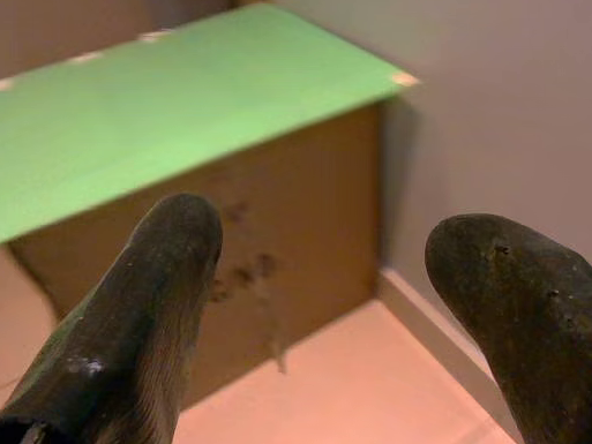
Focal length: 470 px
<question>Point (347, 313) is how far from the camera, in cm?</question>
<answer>About 87.5 cm.</answer>
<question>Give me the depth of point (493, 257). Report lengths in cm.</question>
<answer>Somewhere near 8.0 cm.</answer>
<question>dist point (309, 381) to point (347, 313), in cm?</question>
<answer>Approximately 14.0 cm.</answer>
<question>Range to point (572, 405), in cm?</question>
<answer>Looks like 6.5 cm.</answer>
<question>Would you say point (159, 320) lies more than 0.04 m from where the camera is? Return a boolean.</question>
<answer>true</answer>
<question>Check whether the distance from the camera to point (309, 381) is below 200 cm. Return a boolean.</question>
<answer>true</answer>
